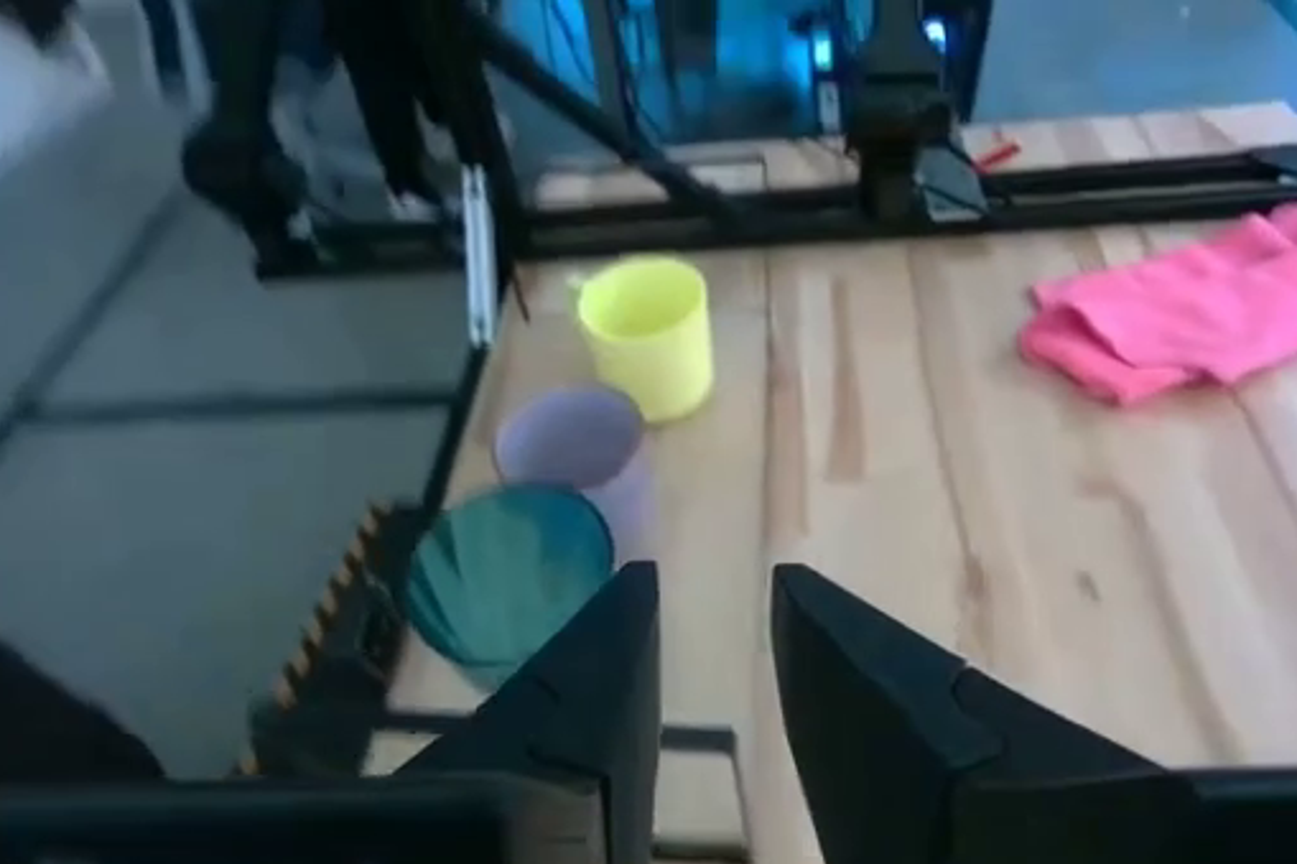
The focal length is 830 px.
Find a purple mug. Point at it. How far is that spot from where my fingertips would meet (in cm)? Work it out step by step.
Where the fingertips would meet: at (737, 596), depth ≈ 10.9 cm
Purple mug: at (572, 437), depth ≈ 49.4 cm
Ahead = object depth - fingertip depth = 49.4 - 10.9 = 38.5 cm
Right of the fingertips ≈ -6.1 cm
Down from the fingertips ≈ -2.9 cm
Total distance = √(ahead² + right² + down²) = √(38.5² + (-6.1)² + (-2.9)²) = 39.1 cm
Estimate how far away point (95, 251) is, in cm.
274.1
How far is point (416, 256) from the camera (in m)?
0.85
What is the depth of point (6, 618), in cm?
179.3
